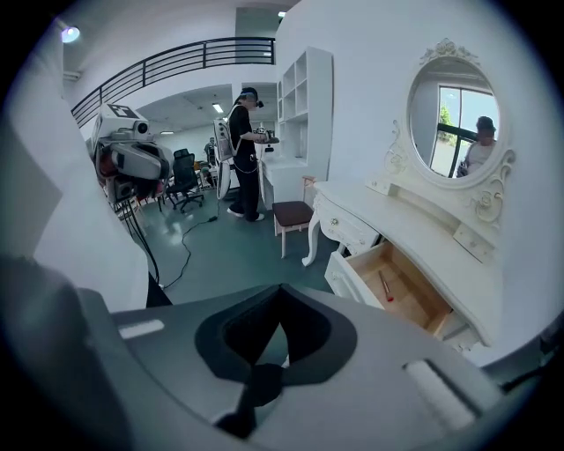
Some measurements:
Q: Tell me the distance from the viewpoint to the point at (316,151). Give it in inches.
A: ~46.9 inches.
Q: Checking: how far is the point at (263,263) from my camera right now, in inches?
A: ~49.4 inches.
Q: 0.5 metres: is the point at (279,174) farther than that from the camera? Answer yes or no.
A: Yes.
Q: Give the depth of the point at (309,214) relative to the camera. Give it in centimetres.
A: ~116.4 centimetres.
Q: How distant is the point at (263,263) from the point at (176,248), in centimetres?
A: ~111.8 centimetres.
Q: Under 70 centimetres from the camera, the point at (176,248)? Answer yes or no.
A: No.
